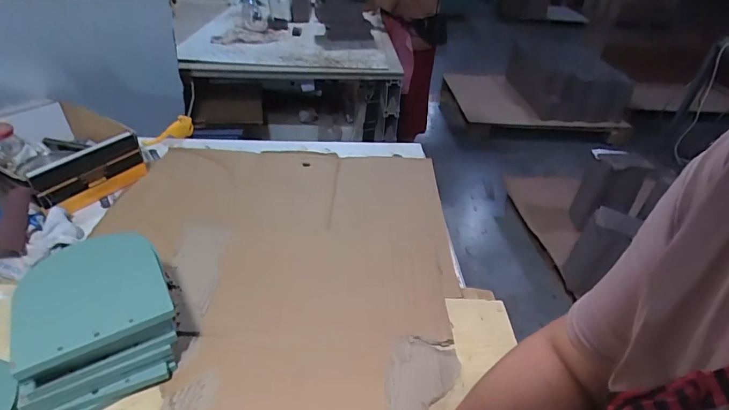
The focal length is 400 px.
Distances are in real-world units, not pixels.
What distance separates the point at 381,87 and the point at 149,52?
0.704 meters

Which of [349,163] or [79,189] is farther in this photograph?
[349,163]

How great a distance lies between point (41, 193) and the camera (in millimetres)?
701

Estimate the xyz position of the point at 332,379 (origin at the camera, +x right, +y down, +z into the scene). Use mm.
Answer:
(-41, 222, 511)

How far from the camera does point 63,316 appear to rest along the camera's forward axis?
41.4 centimetres

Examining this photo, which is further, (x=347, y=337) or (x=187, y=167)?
(x=187, y=167)

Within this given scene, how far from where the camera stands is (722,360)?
18.9 cm

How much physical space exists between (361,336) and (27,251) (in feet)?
1.851

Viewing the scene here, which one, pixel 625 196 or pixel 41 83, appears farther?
pixel 625 196

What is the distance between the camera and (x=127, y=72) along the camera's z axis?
1.135 meters

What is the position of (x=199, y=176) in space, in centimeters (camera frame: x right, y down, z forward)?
(-36.4, -6.3, 88.8)

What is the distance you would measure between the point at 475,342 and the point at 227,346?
336 mm

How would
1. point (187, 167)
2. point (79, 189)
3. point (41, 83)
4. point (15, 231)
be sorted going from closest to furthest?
point (15, 231)
point (79, 189)
point (187, 167)
point (41, 83)

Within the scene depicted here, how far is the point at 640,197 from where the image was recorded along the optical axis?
1749 millimetres

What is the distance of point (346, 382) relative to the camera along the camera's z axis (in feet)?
1.658

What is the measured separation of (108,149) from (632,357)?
0.873 m

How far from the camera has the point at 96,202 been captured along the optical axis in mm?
789

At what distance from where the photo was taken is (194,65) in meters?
1.337

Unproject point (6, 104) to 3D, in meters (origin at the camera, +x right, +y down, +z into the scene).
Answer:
(-0.946, -0.266, 1.063)

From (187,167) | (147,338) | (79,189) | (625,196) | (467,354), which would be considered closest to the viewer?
(147,338)

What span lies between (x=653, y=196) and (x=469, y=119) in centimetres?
107.1

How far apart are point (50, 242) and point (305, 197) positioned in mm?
466

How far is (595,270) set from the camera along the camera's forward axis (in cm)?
174.8
